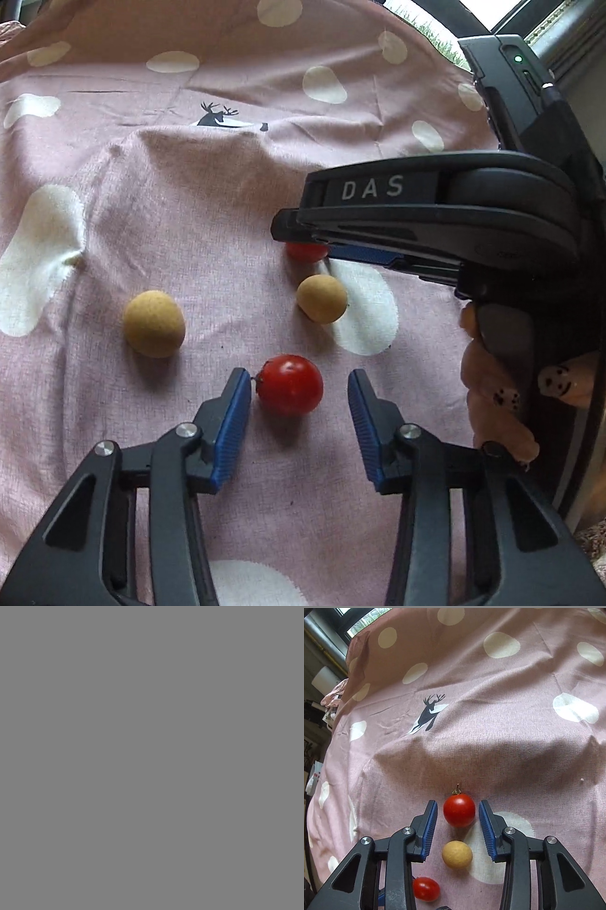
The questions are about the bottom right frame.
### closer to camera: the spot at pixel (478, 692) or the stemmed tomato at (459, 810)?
stemmed tomato at (459, 810)

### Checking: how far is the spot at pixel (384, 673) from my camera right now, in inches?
12

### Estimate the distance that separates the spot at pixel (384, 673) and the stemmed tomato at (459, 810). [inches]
16

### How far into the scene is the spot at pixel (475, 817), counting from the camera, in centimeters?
12

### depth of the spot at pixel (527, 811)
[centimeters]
11

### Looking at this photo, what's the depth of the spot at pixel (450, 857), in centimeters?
10

